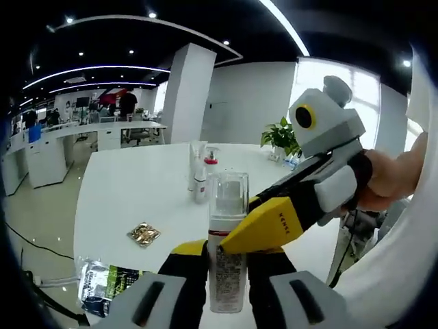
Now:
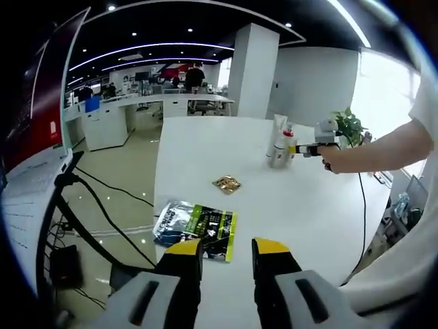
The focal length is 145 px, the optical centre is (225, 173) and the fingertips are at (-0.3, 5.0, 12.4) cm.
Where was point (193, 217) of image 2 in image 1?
[110, 281]
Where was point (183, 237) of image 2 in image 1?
[104, 303]
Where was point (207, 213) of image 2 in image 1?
[122, 275]
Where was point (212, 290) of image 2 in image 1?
out of view
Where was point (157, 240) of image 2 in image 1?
[84, 307]
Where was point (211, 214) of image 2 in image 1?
[127, 276]
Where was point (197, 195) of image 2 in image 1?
[112, 252]
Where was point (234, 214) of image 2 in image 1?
[151, 274]
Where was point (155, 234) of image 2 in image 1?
[80, 300]
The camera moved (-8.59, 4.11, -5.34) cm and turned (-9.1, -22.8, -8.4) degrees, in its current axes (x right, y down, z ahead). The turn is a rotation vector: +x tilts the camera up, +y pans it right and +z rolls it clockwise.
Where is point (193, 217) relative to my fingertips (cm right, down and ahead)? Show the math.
Match in image 1: (110, 281)
Lens distortion: too large to triangulate
Depth ~ 28.8 cm
Right of the camera ~ -6.7 cm
Down from the camera ~ 9.2 cm
Offset = (right, down, depth) - fingertips = (-6.7, 9.2, 28.8) - (-0.3, 5.0, 12.4) = (-6.4, 4.2, 16.4) cm
Between the fingers? no
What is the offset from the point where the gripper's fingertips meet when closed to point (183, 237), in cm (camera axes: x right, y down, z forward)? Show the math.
Match in image 1: (104, 303)
Lens distortion: too large to triangulate
Depth ~ 24.5 cm
Right of the camera ~ -7.9 cm
Down from the camera ~ 11.9 cm
Offset = (right, down, depth) - fingertips = (-7.9, 11.9, 24.5) - (-0.3, 5.0, 12.4) = (-7.6, 6.9, 12.1) cm
Between the fingers? no
